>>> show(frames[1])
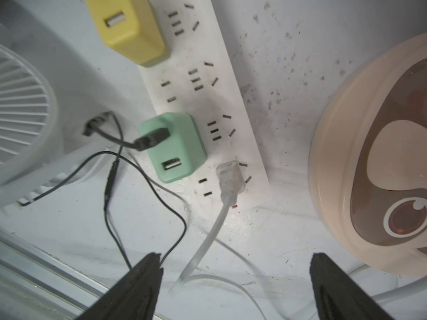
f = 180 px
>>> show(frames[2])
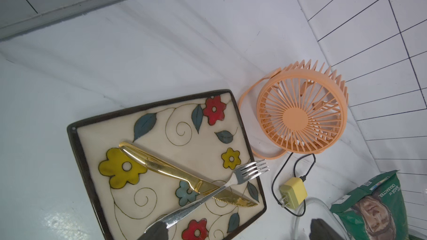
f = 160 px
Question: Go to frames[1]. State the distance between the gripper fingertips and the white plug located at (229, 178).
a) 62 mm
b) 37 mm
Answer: a

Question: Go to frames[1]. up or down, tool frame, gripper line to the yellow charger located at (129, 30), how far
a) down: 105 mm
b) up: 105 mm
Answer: b

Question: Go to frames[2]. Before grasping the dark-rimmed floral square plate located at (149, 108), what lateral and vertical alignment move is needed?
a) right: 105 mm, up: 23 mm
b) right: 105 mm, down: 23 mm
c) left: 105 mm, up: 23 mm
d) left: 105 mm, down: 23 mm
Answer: c

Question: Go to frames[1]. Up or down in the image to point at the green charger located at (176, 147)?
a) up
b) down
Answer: a

